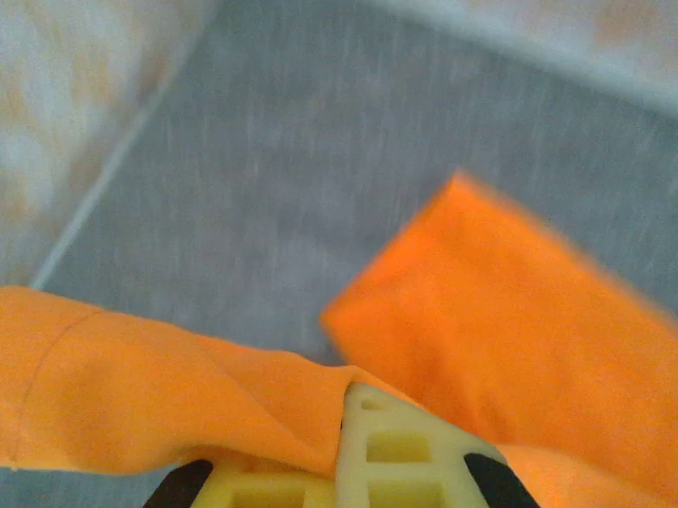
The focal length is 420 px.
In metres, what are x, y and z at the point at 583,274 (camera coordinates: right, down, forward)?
(0.230, 0.018, 0.382)

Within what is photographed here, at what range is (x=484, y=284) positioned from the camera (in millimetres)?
379

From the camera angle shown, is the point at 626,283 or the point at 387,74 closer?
the point at 626,283

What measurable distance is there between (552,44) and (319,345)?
16.25 inches

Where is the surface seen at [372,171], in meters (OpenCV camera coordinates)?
(0.038, -0.082, 0.413)

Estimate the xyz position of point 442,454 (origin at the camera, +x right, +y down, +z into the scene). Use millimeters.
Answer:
(17, 31, 65)

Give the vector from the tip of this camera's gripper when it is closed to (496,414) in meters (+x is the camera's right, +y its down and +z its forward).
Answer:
(0.132, 0.096, 0.247)

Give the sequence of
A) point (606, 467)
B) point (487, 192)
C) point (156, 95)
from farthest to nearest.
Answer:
1. point (156, 95)
2. point (487, 192)
3. point (606, 467)

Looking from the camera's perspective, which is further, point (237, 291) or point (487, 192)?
point (487, 192)

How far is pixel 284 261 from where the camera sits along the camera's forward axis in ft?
1.280

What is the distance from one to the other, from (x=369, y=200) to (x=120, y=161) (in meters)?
0.252

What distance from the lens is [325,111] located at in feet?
1.406

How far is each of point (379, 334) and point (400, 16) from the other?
0.350 meters

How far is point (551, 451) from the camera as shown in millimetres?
328

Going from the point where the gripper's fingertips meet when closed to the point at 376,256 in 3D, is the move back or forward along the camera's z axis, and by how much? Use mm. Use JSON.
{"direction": "forward", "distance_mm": 298}

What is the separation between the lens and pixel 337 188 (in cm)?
40.8

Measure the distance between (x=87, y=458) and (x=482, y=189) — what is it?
0.397m

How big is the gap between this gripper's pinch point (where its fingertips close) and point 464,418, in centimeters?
28.5

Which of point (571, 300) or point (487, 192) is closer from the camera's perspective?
point (571, 300)

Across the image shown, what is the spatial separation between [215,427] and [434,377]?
31.1 centimetres

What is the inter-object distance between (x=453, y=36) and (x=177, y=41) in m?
0.310

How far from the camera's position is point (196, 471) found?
61mm

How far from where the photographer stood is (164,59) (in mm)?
463

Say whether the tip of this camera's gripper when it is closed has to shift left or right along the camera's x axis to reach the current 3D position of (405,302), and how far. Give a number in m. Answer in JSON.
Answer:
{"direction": "right", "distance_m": 0.063}

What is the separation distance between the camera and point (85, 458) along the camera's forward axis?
0.075 meters

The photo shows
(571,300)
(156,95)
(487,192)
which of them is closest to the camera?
(571,300)

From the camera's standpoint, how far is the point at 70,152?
1.353 ft
